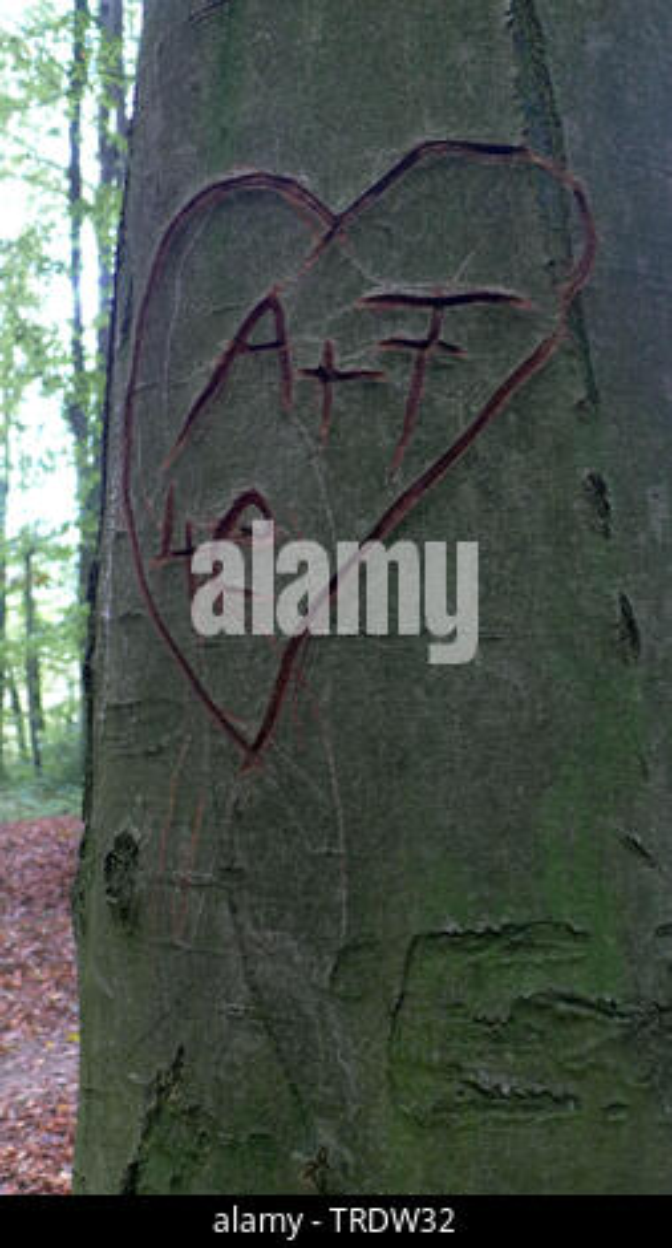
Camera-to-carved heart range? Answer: 1001 millimetres
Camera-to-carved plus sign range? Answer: 985 millimetres
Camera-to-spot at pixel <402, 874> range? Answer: 944 millimetres
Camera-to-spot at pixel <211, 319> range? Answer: 1025 millimetres
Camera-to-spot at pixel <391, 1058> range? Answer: 936 millimetres
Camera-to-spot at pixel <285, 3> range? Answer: 1028 millimetres
